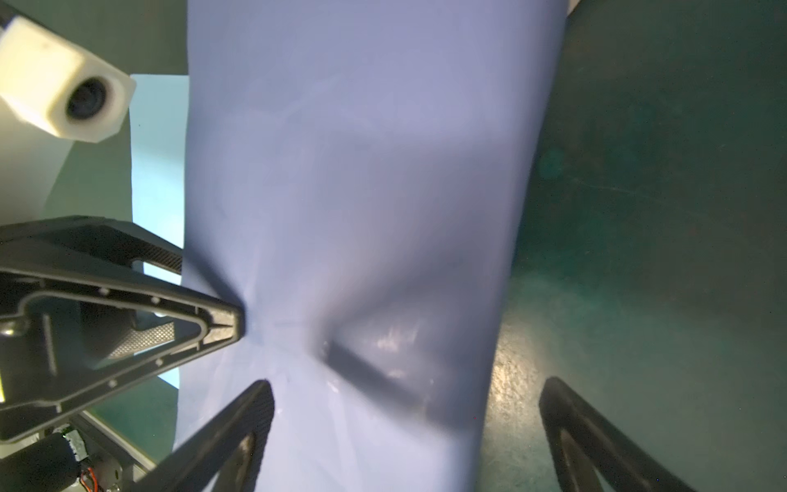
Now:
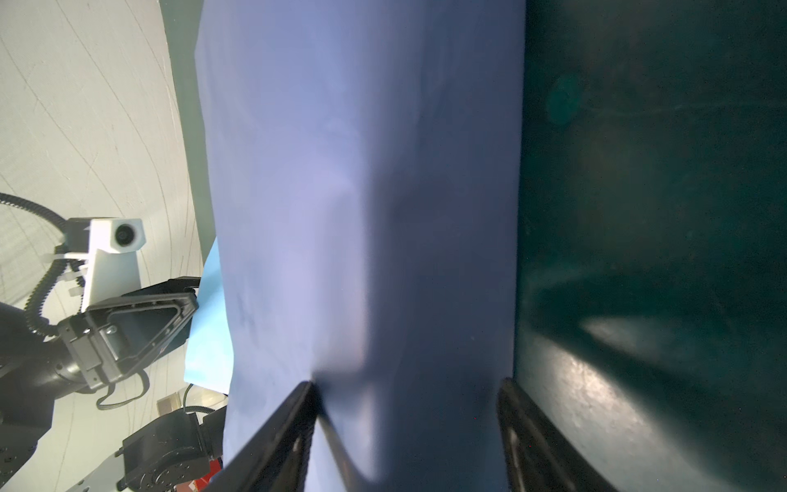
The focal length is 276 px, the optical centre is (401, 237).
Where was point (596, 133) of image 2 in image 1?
[568, 191]
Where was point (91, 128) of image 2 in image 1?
out of view
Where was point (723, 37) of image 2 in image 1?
[639, 158]
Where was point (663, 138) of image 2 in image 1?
[604, 204]
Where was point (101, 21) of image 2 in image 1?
out of view
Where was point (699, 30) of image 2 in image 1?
[629, 149]
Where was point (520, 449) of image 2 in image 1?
on the gripper
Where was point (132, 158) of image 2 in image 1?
out of view
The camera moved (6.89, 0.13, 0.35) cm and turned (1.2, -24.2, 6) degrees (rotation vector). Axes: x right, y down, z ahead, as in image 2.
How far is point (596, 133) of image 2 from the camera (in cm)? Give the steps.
Same point in image 1: (568, 191)
Lens distortion: small
Without the rotation = (568, 191) rotated by (-1.2, 24.2, -6) degrees = (788, 142)
Disparity in x = 788 - 596 = 192 px
Pixels from centre = 788 - 401 = 387 px
Depth = (focal length · move right - pixels from centre · move ahead) / disparity = (276 · 6.89 - 387 · 0.35) / 192 = (1901.64 - 135.45) / 192 = 1766.19 / 192 = 9.2 cm
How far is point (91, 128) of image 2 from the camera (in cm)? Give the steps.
Same point in image 1: out of view, so can't triangulate
Depth by eye ≈ 52.6 cm
